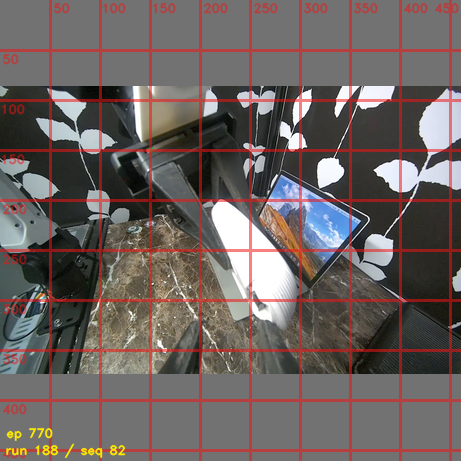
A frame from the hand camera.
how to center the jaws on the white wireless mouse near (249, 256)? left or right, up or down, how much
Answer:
right by 1.1 cm / up by 3.7 cm
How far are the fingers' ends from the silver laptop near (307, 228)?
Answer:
41.1 cm
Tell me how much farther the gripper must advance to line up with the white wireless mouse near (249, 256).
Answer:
1.3 cm
